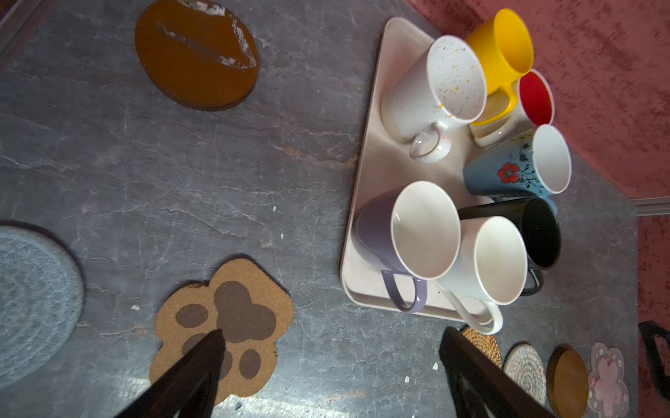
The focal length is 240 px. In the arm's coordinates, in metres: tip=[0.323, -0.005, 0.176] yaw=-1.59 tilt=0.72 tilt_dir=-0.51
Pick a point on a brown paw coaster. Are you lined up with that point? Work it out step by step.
Brown paw coaster: pixel (243, 303)
Going straight down, the gripper lands at: (269, 284)
Gap right in the image: about -0.025 m
Gap up in the image: about -0.015 m
Image right, in the arm's axes = (cos(yaw), sin(yaw)) = (cos(-1.59), sin(-1.59)) = (-0.019, -1.000)
Image up, in the arm's axes = (-sin(yaw), cos(yaw)) = (1.000, -0.019)
Move = gap right * image right + gap up * image up = -0.025 * (-0.019, -1.000) + (-0.015) * (1.000, -0.019) = (-0.015, 0.025) m
New position = tip + move = (0.323, -0.005) + (-0.015, 0.025) = (0.308, 0.020) m
Distance to move = sqrt((-0.015)^2 + 0.025^2) = 0.029 m
Lined up (within 0.02 m)? 0.029 >= 0.02, so no
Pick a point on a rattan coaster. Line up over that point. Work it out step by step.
Rattan coaster: pixel (489, 344)
Going straight down, the gripper lands at: (269, 284)
Gap right in the image: about 0.328 m
Gap up in the image: about -0.103 m
Image right, in the arm's axes = (cos(yaw), sin(yaw)) = (cos(-1.59), sin(-1.59)) = (-0.019, -1.000)
Image up, in the arm's axes = (-sin(yaw), cos(yaw)) = (1.000, -0.019)
Move = gap right * image right + gap up * image up = 0.328 * (-0.019, -1.000) + (-0.103) * (1.000, -0.019) = (-0.109, -0.326) m
New position = tip + move = (0.323, -0.005) + (-0.109, -0.326) = (0.214, -0.331) m
Distance to move = sqrt((-0.109)^2 + (-0.326)^2) = 0.344 m
Lined up already (within 0.02 m)? 0.344 >= 0.02, so no
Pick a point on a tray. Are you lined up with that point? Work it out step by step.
Tray: pixel (387, 167)
Going straight down, the gripper lands at: (269, 284)
Gap right in the image: about 0.151 m
Gap up in the image: about 0.135 m
Image right, in the arm's axes = (cos(yaw), sin(yaw)) = (cos(-1.59), sin(-1.59)) = (-0.019, -1.000)
Image up, in the arm's axes = (-sin(yaw), cos(yaw)) = (1.000, -0.019)
Move = gap right * image right + gap up * image up = 0.151 * (-0.019, -1.000) + 0.135 * (1.000, -0.019) = (0.132, -0.154) m
New position = tip + move = (0.323, -0.005) + (0.132, -0.154) = (0.455, -0.159) m
Distance to move = sqrt(0.132^2 + (-0.154)^2) = 0.203 m
Lined up (within 0.02 m)? 0.203 >= 0.02, so no
